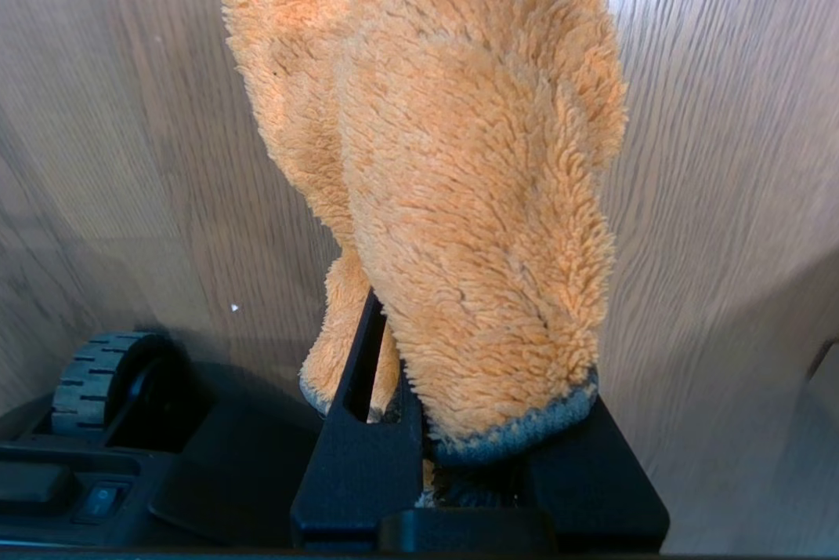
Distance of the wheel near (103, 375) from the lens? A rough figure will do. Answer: 45 cm
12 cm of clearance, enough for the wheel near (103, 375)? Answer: yes
